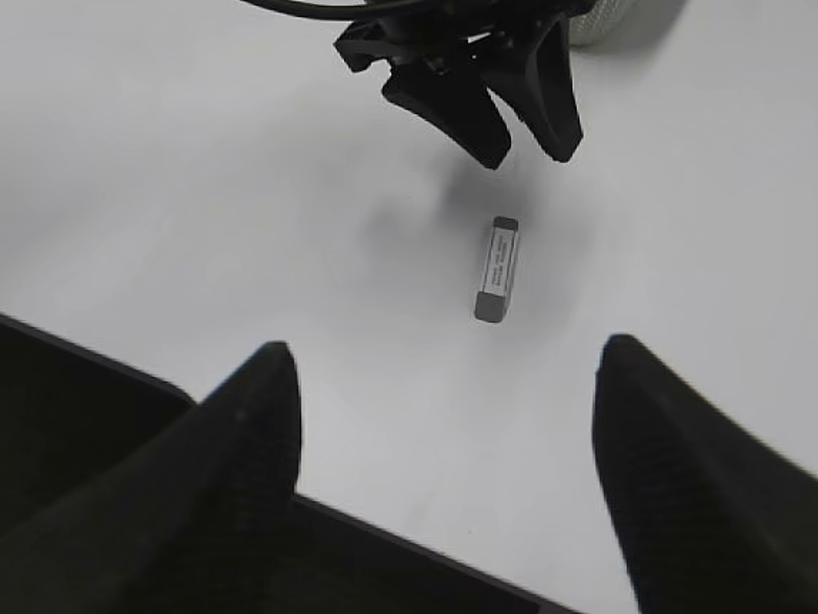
Q1. The eraser closer than 60 cm to the fingertips? (Y/N)
A1. Y

